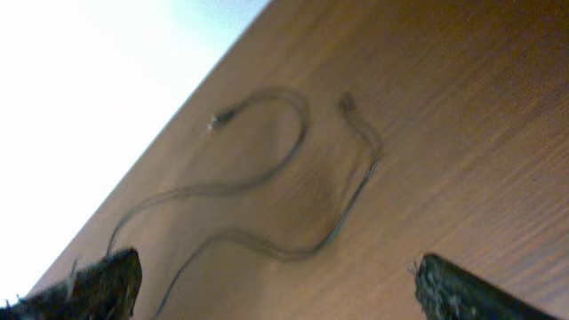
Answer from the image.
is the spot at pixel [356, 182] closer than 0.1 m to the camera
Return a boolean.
False

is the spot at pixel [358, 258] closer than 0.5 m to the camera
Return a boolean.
True

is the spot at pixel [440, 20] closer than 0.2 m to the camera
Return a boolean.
False

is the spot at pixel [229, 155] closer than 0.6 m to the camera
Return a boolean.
True

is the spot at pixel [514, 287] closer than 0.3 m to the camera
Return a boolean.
True

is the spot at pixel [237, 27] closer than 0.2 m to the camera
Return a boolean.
False

